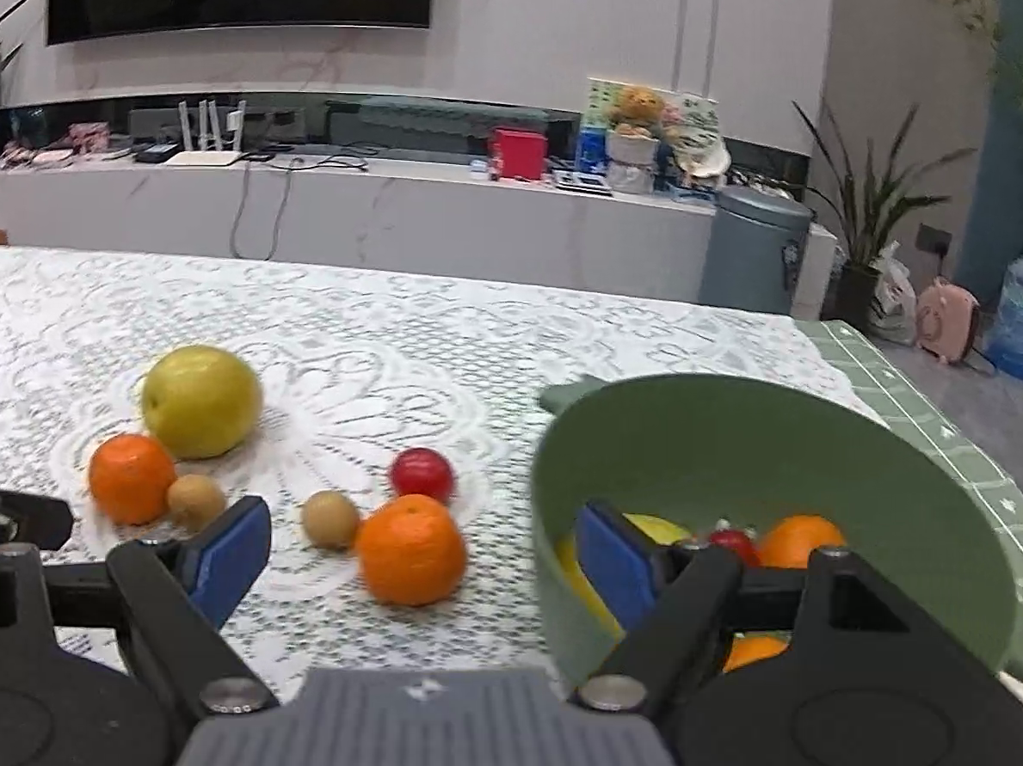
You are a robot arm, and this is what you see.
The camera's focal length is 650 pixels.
**Question:** Hey, which is nearer the camera, the small orange fruit at pixel column 409, row 548 or the red fruit at pixel column 418, row 469?
**Answer:** It's the small orange fruit.

**Question:** How wide is the small orange fruit at pixel column 409, row 548 from the gripper's point of view?
**Answer:** My estimate is 42 millimetres.

**Question:** How far apart are the small orange fruit at pixel column 409, row 548 and the red fruit at pixel column 418, row 469 in real space, point to point?
**Answer:** Around 66 millimetres, point to point.

**Question:** Roughly how far is the yellow fruit at pixel column 203, row 400 from the green bowl at pixel column 691, row 450 in the actual scene?
**Answer:** 234 millimetres

